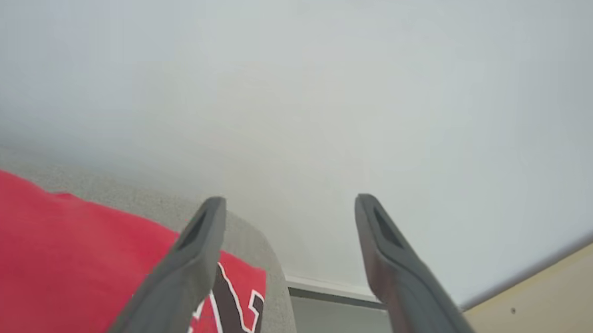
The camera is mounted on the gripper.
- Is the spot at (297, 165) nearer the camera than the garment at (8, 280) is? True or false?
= False.
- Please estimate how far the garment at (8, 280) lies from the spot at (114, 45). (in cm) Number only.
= 27.5
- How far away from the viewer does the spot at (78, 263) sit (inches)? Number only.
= 6.2
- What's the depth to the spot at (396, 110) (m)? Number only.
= 0.429
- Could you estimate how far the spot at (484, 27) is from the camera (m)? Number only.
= 0.373
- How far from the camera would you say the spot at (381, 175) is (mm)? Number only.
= 492
